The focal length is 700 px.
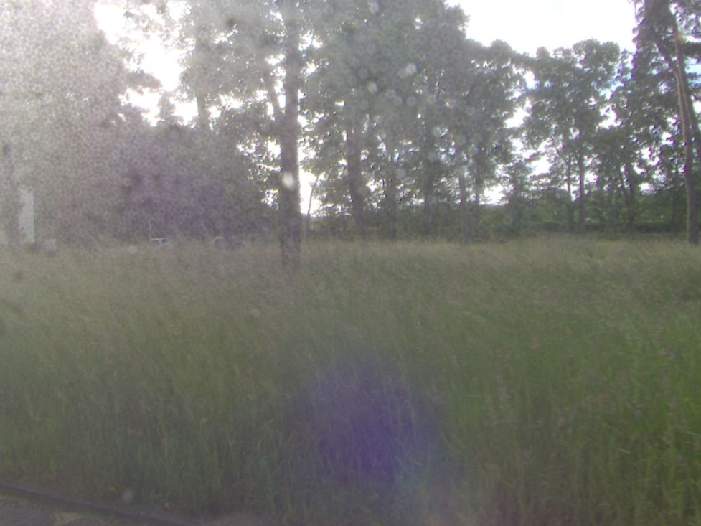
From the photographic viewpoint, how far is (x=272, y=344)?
4002 millimetres

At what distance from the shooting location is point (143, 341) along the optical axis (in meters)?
4.00

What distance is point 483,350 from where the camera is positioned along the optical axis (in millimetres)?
3854

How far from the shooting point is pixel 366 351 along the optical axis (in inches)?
172

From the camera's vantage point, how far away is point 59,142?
26.2 m

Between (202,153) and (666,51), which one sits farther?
(202,153)

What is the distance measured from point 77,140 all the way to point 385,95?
13.9 metres

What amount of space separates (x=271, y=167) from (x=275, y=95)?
7.47ft

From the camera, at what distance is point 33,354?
460cm

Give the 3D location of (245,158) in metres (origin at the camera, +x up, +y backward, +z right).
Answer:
(2.99, -20.62, -3.13)

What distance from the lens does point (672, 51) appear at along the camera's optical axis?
7.60 metres

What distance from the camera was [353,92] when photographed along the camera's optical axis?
747 inches

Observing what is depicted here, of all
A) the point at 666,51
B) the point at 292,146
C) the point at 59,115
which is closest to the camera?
the point at 666,51

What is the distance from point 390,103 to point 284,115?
331cm

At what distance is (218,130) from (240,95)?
128cm

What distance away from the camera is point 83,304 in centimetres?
484

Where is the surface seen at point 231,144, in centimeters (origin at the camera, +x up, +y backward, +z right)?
(317, -1924, -330)

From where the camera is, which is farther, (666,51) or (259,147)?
(259,147)

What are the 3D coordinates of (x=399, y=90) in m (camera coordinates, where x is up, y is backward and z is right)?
(4.45, -19.27, 1.25)

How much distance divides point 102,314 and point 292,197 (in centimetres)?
1517

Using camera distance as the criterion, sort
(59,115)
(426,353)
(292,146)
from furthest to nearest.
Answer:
1. (59,115)
2. (292,146)
3. (426,353)

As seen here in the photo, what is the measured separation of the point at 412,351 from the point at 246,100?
1976cm

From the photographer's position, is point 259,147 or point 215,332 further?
point 259,147
